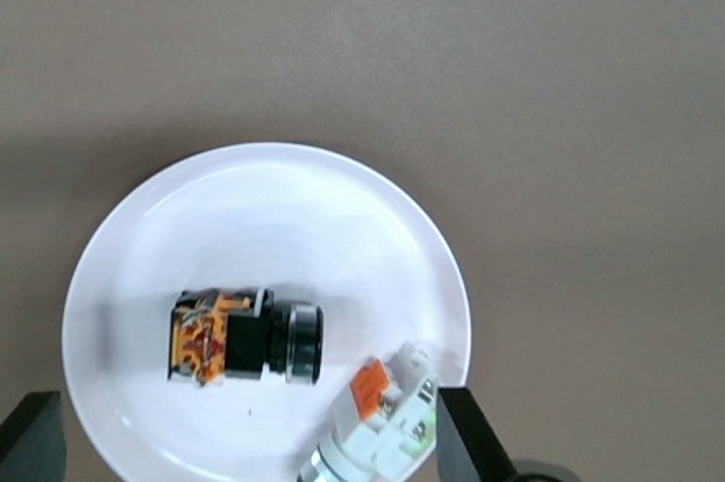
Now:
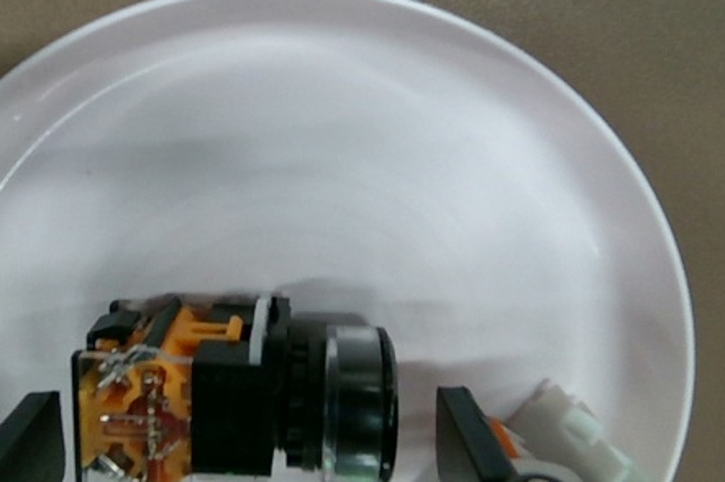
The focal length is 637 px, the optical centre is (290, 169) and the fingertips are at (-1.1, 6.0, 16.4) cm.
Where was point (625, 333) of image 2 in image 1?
[444, 315]
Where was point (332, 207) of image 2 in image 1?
[296, 245]
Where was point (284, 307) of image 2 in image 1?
[271, 294]
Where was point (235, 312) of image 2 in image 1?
[246, 296]
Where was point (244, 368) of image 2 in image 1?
[252, 318]
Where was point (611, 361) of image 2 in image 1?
[437, 330]
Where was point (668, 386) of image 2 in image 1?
[462, 339]
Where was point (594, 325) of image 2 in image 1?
[429, 311]
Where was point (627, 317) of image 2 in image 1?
[444, 307]
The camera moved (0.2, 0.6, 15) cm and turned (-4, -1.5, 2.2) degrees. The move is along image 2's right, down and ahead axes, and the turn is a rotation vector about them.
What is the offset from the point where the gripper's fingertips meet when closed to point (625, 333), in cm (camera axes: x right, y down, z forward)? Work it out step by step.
Same point in image 1: (444, 315)
Lens distortion: small
With the camera's turn undone = (444, 315) rotated by (4, 1.5, -2.2) degrees = (464, 263)
Disparity in x = 464 - 625 = -161 px
Pixels from centre = 464 - 290 = 174 px
Depth = (focal length * move right - pixels from centre * move ahead) / disparity = (637 * 0.2 - 174 * 15) / (-161) = (127.4 - 2610) / (-161) = -2482.6 / (-161) = 15.4 cm
Right of the camera = (x - centre x) * depth / focal length = (625 - 290) * 15.4 / 637 = 8.1 cm
Down from the camera = (y - centre y) * depth / focal length = (333 - 169) * 15.4 / 637 = 4.0 cm
From the fingertips = (right, down, depth) - fingertips = (8.1, 4.0, 15.4) - (-1.1, 6.0, 16.4) = (9.2, -2.0, -1.0) cm
If I closed now, would that point be between the fingertips? no
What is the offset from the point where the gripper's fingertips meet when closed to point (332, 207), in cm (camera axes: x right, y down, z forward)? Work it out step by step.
Same point in image 1: (296, 245)
Lens distortion: small
With the camera's turn undone = (296, 245) rotated by (4, 1.5, -2.2) degrees = (315, 200)
Disparity in x = 315 - 332 = -17 px
Pixels from centre = 315 - 290 = 25 px
Depth = (focal length * move right - pixels from centre * move ahead) / disparity = (637 * 0.2 - 25 * 15) / (-17) = (127.4 - 375) / (-17) = -247.6 / (-17) = 14.6 cm
Right of the camera = (x - centre x) * depth / focal length = (332 - 290) * 14.6 / 637 = 1.0 cm
Down from the camera = (y - centre y) * depth / focal length = (207 - 169) * 14.6 / 637 = 0.9 cm
From the fingertips = (right, down, depth) - fingertips = (1.0, 0.9, 14.6) - (-1.1, 6.0, 16.4) = (2.1, -5.1, -1.8) cm
If I closed now, would that point be between the fingertips? no
